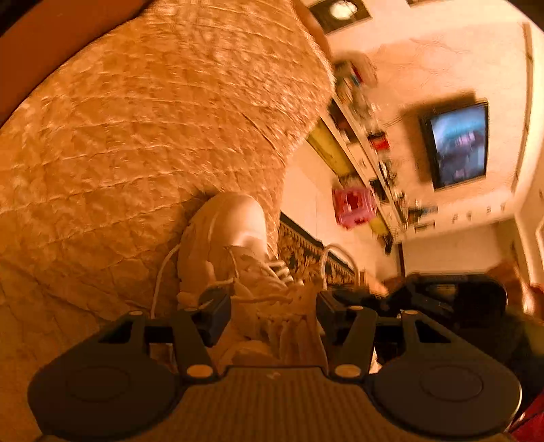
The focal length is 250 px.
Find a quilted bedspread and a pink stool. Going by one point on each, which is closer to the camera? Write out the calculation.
Quilted bedspread: pixel (118, 153), depth ≈ 25.2 cm
Pink stool: pixel (354, 207), depth ≈ 192.9 cm
Depths: 25.2 < 192.9
Closer: quilted bedspread
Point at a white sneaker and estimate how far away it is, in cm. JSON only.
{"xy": [224, 244], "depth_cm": 29.1}
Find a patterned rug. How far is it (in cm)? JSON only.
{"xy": [299, 248], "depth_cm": 135.0}
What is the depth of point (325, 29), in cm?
118.2
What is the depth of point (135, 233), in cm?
26.0
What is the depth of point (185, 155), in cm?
34.1
